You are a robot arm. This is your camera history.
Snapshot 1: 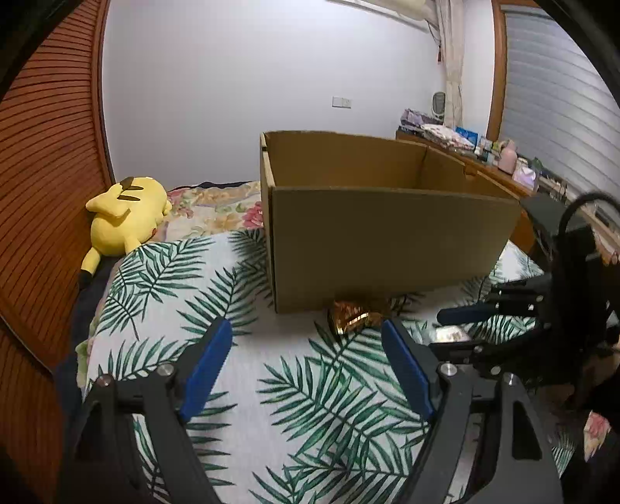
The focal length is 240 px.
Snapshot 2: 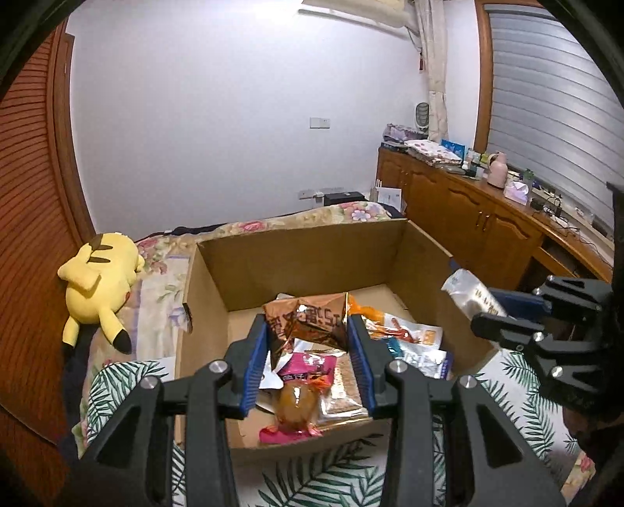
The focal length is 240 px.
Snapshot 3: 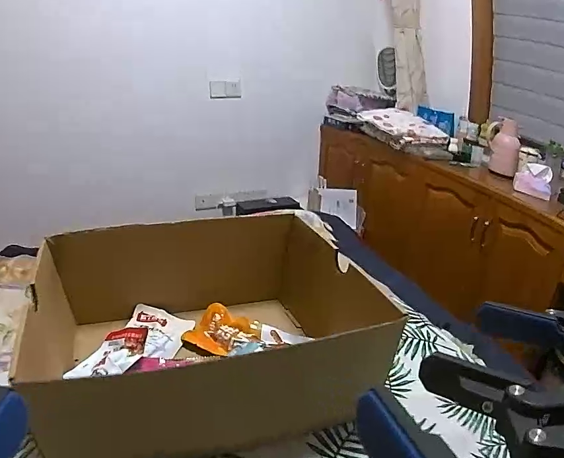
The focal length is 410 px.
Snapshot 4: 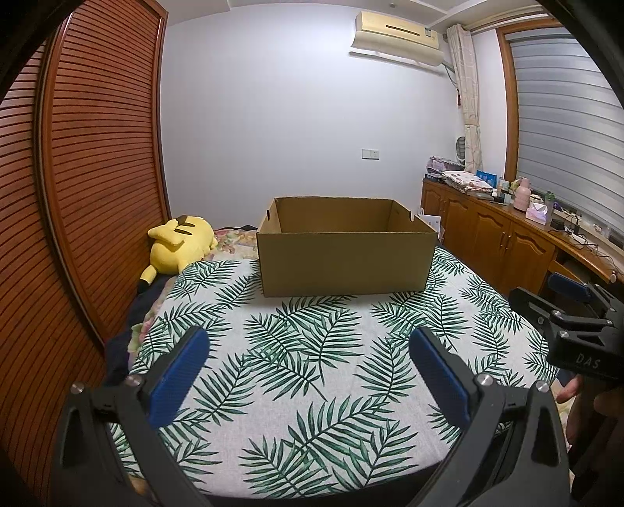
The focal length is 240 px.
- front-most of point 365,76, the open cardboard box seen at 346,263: The open cardboard box seen at 346,263
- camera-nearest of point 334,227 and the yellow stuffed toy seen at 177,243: Point 334,227
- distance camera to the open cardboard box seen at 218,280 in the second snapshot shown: 12.3 inches
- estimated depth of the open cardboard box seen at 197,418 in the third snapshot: 10.8 inches
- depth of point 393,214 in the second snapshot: 51.6 inches
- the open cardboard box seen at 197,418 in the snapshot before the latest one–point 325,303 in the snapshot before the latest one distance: 8.5 inches
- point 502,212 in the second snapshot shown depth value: 40.5 inches
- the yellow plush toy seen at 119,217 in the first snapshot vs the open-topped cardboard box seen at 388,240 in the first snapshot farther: The yellow plush toy
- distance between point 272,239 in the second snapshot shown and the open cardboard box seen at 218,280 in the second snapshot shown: 3.7 inches
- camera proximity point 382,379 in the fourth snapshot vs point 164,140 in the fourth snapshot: Point 382,379 in the fourth snapshot
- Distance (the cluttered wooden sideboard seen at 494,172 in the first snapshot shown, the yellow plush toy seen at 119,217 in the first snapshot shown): 76.0 inches
